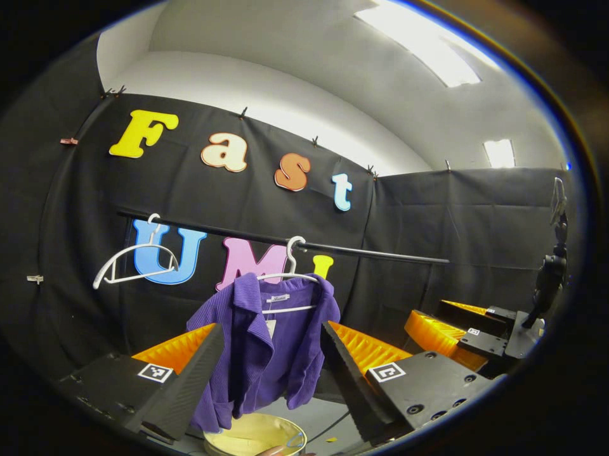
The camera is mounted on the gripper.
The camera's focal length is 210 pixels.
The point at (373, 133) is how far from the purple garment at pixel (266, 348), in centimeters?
Best guess: 218.6 centimetres.
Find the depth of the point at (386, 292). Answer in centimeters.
Roughly 101.8 centimetres from the viewpoint.
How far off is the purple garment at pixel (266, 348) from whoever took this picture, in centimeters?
Close to 28.2 centimetres.
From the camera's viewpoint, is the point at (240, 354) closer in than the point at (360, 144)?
yes
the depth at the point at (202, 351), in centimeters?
Its depth is about 8.8 centimetres.
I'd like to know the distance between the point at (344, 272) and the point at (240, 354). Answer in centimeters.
Roughly 86.5 centimetres in a straight line.
